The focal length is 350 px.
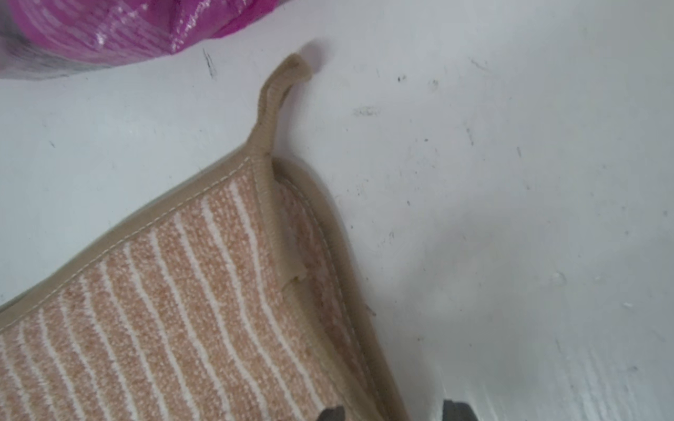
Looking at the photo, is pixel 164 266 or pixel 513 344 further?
pixel 164 266

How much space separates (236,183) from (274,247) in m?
0.028

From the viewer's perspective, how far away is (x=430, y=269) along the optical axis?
4.39 inches

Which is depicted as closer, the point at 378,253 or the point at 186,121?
the point at 378,253

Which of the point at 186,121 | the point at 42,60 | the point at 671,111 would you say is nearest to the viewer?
the point at 671,111

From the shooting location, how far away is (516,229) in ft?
0.339

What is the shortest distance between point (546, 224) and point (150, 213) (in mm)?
143

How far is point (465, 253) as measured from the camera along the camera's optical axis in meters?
0.108

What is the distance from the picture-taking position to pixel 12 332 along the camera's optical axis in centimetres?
17.0

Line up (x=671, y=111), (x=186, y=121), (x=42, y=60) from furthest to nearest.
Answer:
(x=186, y=121) → (x=42, y=60) → (x=671, y=111)

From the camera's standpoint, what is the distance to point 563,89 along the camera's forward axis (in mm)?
99

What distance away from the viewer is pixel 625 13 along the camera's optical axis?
9.4cm

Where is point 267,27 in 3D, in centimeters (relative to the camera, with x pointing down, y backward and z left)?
(-6.1, -12.9, 2.4)

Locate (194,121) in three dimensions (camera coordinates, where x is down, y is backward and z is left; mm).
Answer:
(-32, -139, 54)

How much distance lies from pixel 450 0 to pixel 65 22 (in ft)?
0.358

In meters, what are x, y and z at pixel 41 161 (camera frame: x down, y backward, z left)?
(-0.020, -0.164, 0.130)

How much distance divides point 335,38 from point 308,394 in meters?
0.115

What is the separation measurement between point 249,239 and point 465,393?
87 mm

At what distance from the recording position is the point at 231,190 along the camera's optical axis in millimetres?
134

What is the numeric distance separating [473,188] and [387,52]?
1.96 inches

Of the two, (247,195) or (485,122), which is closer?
(485,122)

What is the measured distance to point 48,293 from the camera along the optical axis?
16.3 cm

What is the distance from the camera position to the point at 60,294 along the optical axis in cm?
16.1
